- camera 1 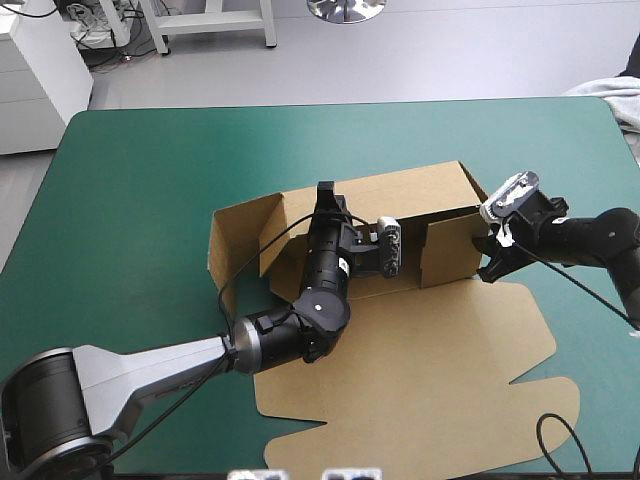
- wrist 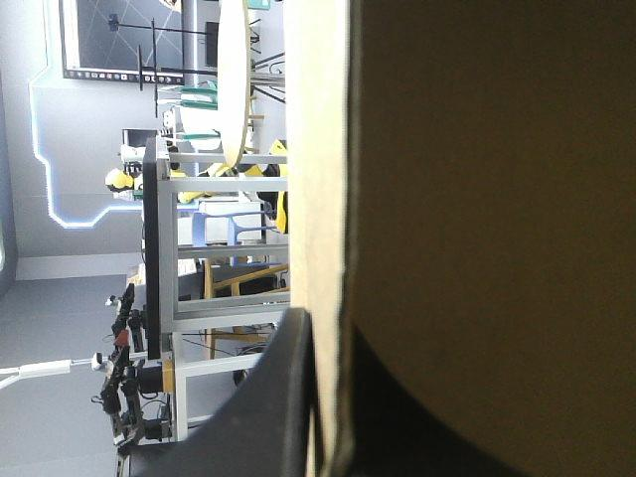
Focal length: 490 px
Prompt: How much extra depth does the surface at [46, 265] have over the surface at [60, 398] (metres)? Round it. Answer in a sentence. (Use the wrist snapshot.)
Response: Measured from the camera, the surface at [46, 265] sits behind the surface at [60, 398] by 1.9 metres.

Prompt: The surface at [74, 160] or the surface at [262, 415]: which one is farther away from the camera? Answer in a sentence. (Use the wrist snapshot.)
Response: From the camera's viewpoint, the farther of the surface at [74, 160] and the surface at [262, 415] is the surface at [74, 160].

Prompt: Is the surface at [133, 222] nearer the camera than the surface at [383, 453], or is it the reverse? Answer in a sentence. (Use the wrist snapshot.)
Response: For the surface at [133, 222] versus the surface at [383, 453], closer to the camera is the surface at [383, 453].

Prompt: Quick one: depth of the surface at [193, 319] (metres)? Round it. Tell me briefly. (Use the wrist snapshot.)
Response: The surface at [193, 319] is at a depth of 2.0 metres.

